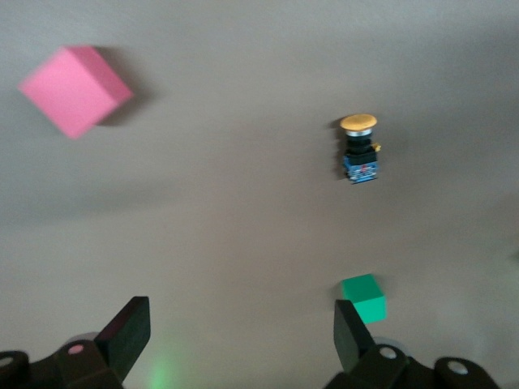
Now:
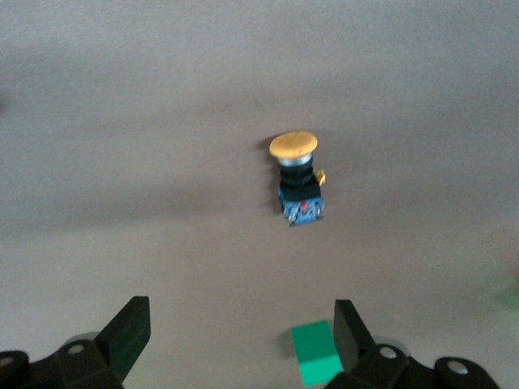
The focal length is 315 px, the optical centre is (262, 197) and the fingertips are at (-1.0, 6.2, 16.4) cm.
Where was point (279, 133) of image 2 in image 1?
[347, 115]
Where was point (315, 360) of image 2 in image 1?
[368, 300]
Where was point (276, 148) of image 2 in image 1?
[345, 123]
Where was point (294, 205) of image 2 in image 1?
[356, 168]
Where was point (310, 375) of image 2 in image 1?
[366, 312]
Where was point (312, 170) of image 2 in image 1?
[370, 142]
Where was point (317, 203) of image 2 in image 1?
[374, 166]
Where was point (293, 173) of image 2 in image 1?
[357, 142]
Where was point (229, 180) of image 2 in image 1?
[307, 151]
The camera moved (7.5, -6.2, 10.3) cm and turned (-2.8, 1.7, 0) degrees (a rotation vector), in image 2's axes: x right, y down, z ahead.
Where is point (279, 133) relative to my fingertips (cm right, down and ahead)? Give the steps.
In image 1: (347, 115)
Lens distortion: small
Without the rotation = (347, 115) rotated by (2.8, -1.7, 0) degrees = (338, 99)
Shift in x = 338 - 279 = 59 px
Pixels from centre = 338 - 262 = 76 px
Depth = (focal length * move right - pixels from centre * move ahead) / shift = (315 * 7.5 - 76 * 10.3) / 59 = (2362.5 - 782.8) / 59 = 1579.7 / 59 = 26.8 cm
Right of the camera = (x - centre x) * depth / focal length = (279 - 262) * 26.8 / 315 = 1.4 cm
Down from the camera = (y - centre y) * depth / focal length = (133 - 197) * 26.8 / 315 = -5.4 cm
Offset = (right, down, depth) - fingertips = (1.4, -5.4, 26.8) - (-1.0, 6.2, 16.4) = (2.4, -11.6, 10.4) cm
Would the fingertips close on that exact spot? no
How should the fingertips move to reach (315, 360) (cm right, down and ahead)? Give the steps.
In image 1: (368, 300)
Lens distortion: small
Without the rotation = (368, 300) rotated by (2.8, -1.7, 0) degrees = (356, 282)
Shift in y = 282 - 360 = -78 px
Pixels from centre = 282 - 197 = 85 px
Depth = (focal length * move down - pixels from centre * move ahead) / shift = (315 * (-6.2) - 85 * 10.3) / (-78) = (-1953 - 875.5) / (-78) = -2828.5 / (-78) = 36.3 cm
Right of the camera = (x - centre x) * depth / focal length = (315 - 262) * 36.3 / 315 = 6.1 cm
Down from the camera = (y - centre y) * depth / focal length = (360 - 197) * 36.3 / 315 = 18.8 cm
Offset = (right, down, depth) - fingertips = (6.1, 18.8, 36.3) - (-1.0, 6.2, 16.4) = (7.1, 12.6, 19.9) cm
Would the fingertips close on that exact spot? no
